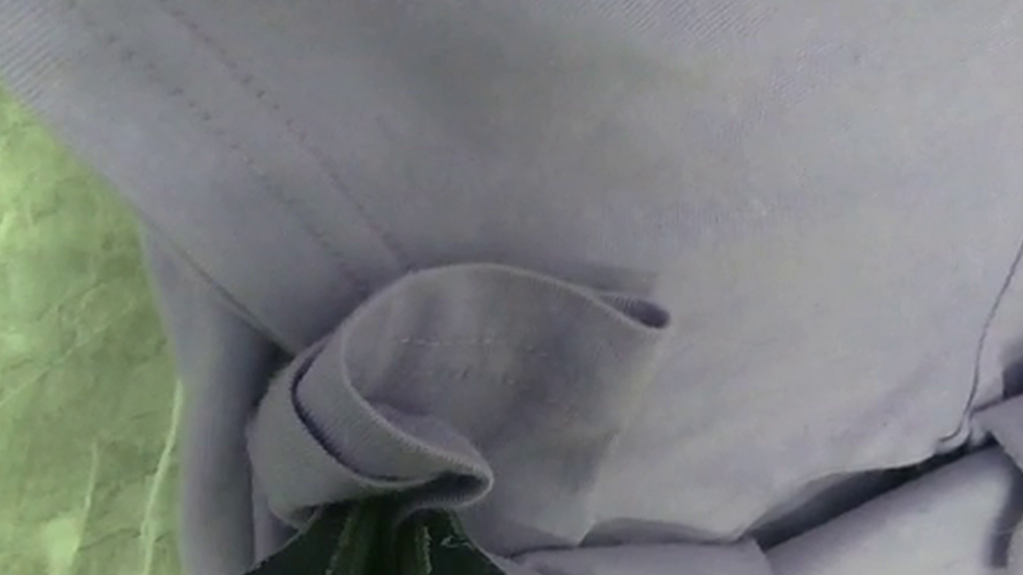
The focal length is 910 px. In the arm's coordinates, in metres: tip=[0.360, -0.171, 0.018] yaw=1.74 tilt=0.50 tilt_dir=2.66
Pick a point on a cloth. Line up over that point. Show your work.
Cloth: pixel (661, 197)
Spot straight below the gripper: (395, 485)
Gap right in the picture ≈ 0.039 m
Gap up in the picture ≈ 0.048 m
Picture right, in the arm's axes = (cos(yaw), sin(yaw)) = (cos(1.74), sin(1.74)) = (-0.168, 0.986)
Picture up, in the arm's axes = (-sin(yaw), cos(yaw)) = (-0.986, -0.168)
Move = gap right × picture right + gap up × picture up = 0.039 × (-0.168, 0.986) + 0.048 × (-0.986, -0.168) = (-0.054, 0.030) m
Goal = tip + move = (0.360, -0.171) + (-0.054, 0.030) = (0.306, -0.141) m
Length of the move = √((-0.054)² + 0.030²) = 0.062 m
Lined up before moving (within 0.02 m)? 0.062 ≥ 0.02, so no
